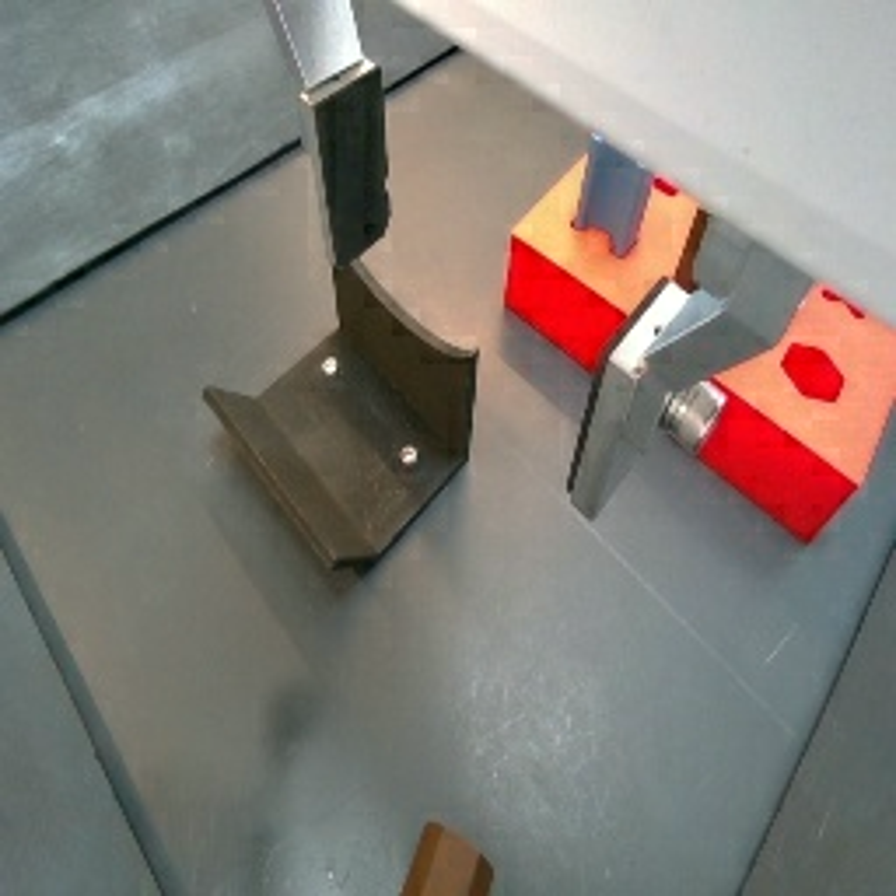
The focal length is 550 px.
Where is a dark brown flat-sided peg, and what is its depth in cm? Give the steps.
Location: (446, 862)
Edges: (414, 859), (484, 859)
Size in pixels = 484 − 414 = 70 px
Real size ≈ 3.0 cm
Depth = focal length × real size ÷ size in pixels = 550 × 3.0 ÷ 70 = 23.6 cm
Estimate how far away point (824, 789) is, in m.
0.247
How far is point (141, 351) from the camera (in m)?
0.377
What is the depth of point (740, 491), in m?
0.337
